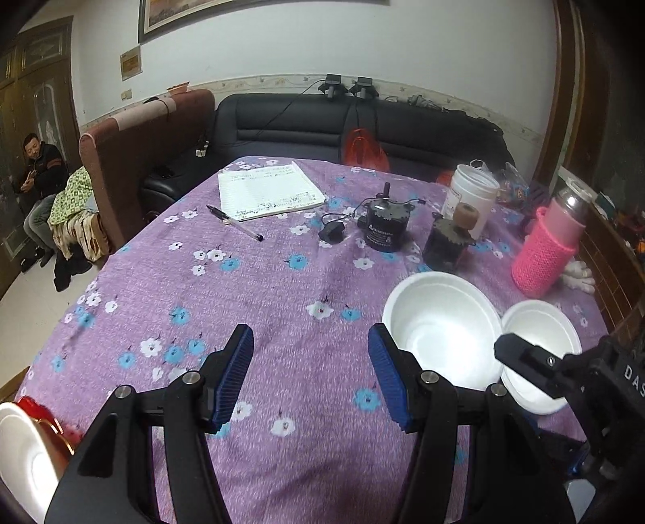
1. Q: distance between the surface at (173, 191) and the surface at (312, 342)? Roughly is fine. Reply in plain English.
~110 cm
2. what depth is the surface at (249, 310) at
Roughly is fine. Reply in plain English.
25 cm or so.
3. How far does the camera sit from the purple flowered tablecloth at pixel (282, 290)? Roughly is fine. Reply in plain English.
I'd estimate 27 cm.
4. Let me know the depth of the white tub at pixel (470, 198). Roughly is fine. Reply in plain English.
Estimated at 31 cm.
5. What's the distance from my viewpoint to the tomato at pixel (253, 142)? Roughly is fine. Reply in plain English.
I don't see any tomato in this image.
